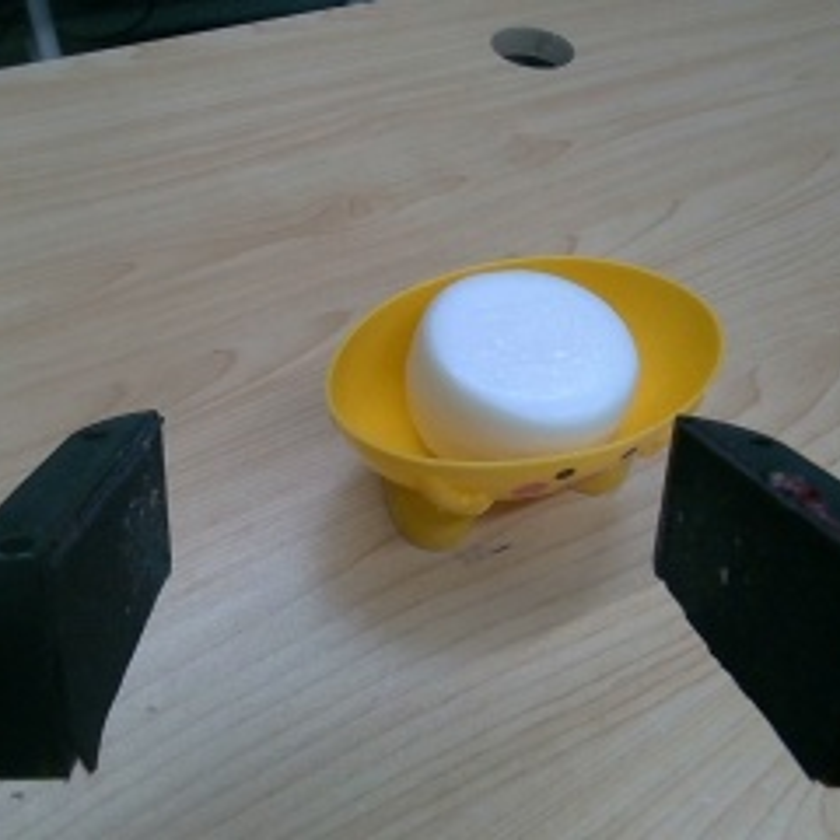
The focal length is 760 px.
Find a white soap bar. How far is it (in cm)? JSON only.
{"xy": [523, 362], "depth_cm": 21.0}
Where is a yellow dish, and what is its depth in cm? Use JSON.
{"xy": [446, 491], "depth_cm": 20.7}
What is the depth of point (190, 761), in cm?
20.2
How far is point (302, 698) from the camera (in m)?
0.213
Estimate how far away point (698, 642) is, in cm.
22.9
